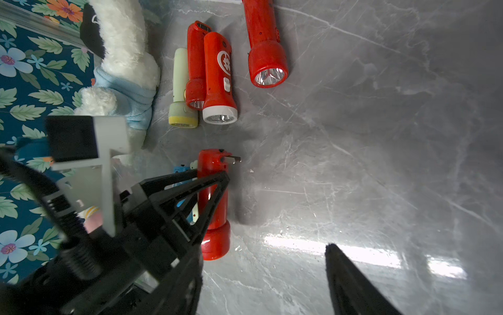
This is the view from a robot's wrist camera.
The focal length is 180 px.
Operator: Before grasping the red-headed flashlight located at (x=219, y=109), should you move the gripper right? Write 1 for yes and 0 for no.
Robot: 0
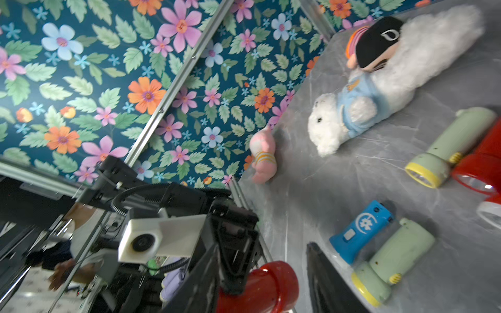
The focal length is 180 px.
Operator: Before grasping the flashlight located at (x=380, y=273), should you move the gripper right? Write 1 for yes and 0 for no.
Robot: 1
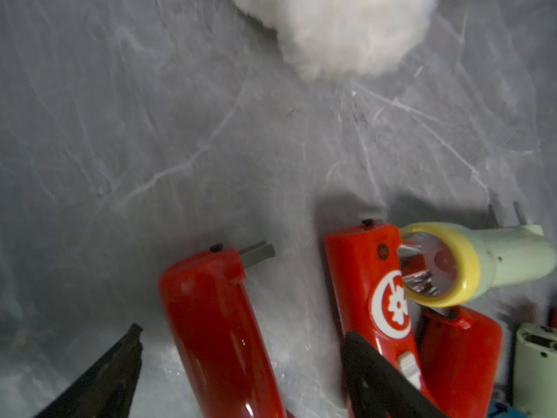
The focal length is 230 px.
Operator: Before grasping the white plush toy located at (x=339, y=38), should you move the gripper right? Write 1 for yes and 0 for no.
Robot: 1
